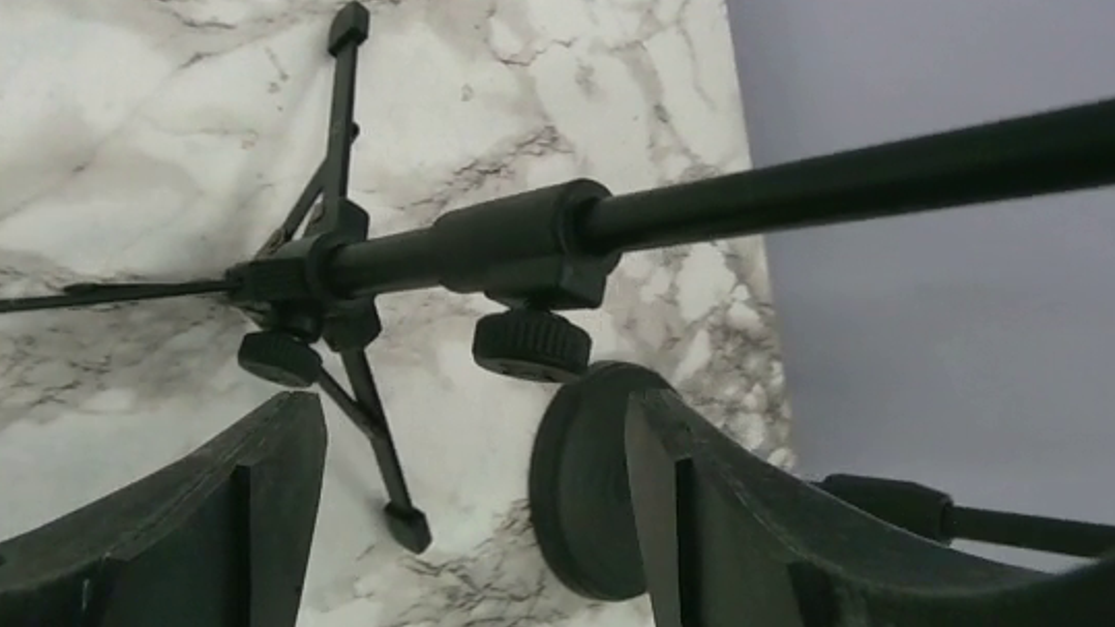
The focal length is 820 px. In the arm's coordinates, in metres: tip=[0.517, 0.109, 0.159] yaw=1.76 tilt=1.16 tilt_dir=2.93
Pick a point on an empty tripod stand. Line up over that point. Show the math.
Empty tripod stand: pixel (524, 243)
Where the gripper would land: (185, 416)
Error right in the image ~ 0.002 m
Error up in the image ~ 0.030 m
Image right, in the arm's axes = (cos(yaw), sin(yaw)) = (cos(1.76), sin(1.76)) = (-0.188, 0.982)
Image up, in the arm's axes = (-sin(yaw), cos(yaw)) = (-0.982, -0.188)
Move = error right * image right + error up * image up = 0.002 * (-0.188, 0.982) + 0.030 * (-0.982, -0.188) = (-0.030, -0.004) m
Target = tip + move = (0.517, 0.109) + (-0.030, -0.004) = (0.487, 0.105) m
Length of the move = sqrt((-0.030)**2 + (-0.004)**2) = 0.030 m
Already lined up (within 0.02 m)? 0.030 >= 0.02, so no
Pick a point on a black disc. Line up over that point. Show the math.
Black disc: pixel (584, 483)
Where the gripper would land: (185, 416)
Error right in the image ~ 0.170 m
Error up in the image ~ -0.028 m
Image right, in the arm's axes = (cos(yaw), sin(yaw)) = (cos(1.76), sin(1.76)) = (-0.188, 0.982)
Image up, in the arm's axes = (-sin(yaw), cos(yaw)) = (-0.982, -0.188)
Move = error right * image right + error up * image up = 0.170 * (-0.188, 0.982) + (-0.028) * (-0.982, -0.188) = (-0.004, 0.172) m
Target = tip + move = (0.517, 0.109) + (-0.004, 0.172) = (0.513, 0.281) m
Length of the move = sqrt((-0.004)**2 + 0.172**2) = 0.172 m
Already lined up (within 0.02 m)? 0.172 >= 0.02, so no
